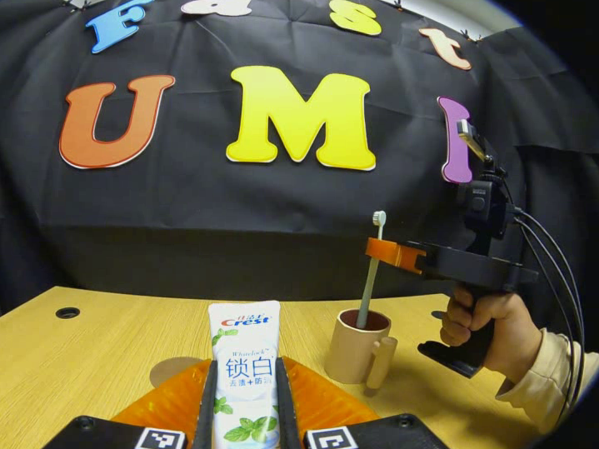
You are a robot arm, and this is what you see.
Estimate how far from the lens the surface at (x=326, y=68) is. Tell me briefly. The camera sees the surface at (x=326, y=68) at a depth of 583 millimeters.
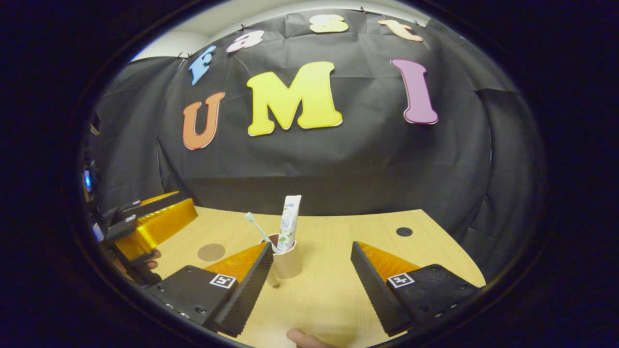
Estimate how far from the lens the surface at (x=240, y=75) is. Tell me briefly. The camera sees the surface at (x=240, y=75) at a depth of 496 millimeters.
